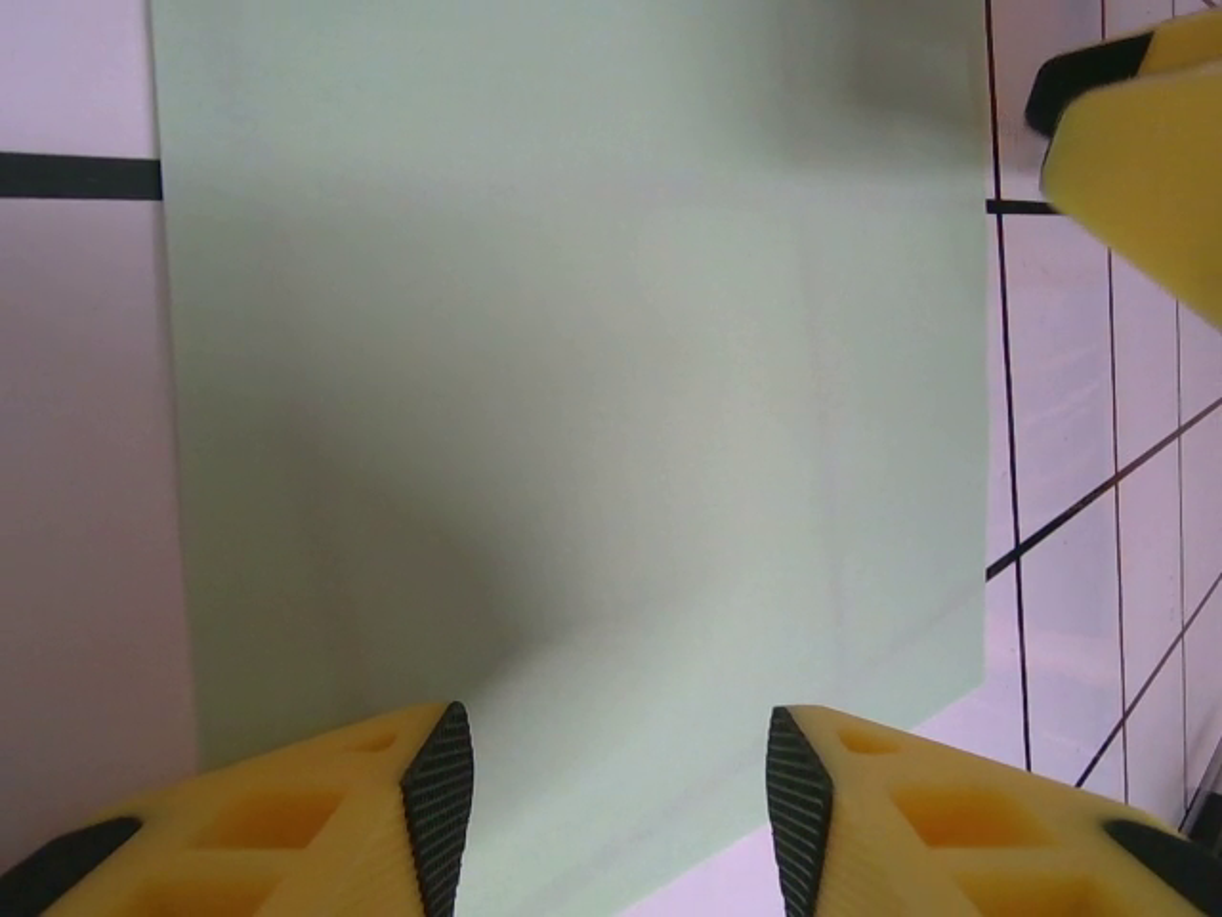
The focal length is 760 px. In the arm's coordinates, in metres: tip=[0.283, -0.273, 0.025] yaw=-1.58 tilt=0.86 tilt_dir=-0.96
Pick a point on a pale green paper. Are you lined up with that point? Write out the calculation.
Pale green paper: pixel (579, 306)
Where the gripper would land if lowered straight down: (529, 703)
Gap right in the image ≈ 0.007 m
Gap up in the image ≈ 0.056 m
Image right, in the arm's axes = (cos(yaw), sin(yaw)) = (cos(-1.58), sin(-1.58)) = (-0.009, -1.000)
Image up, in the arm's axes = (-sin(yaw), cos(yaw)) = (1.000, -0.009)
Move = gap right × image right + gap up × image up = 0.007 × (-0.009, -1.000) + 0.056 × (1.000, -0.009) = (0.056, -0.008) m
Target = tip + move = (0.283, -0.273) + (0.056, -0.008) = (0.339, -0.281) m
Length of the move = √(0.056² + (-0.008)²) = 0.057 m
Lined up (within 0.02 m)? 0.057 ≥ 0.02, so no
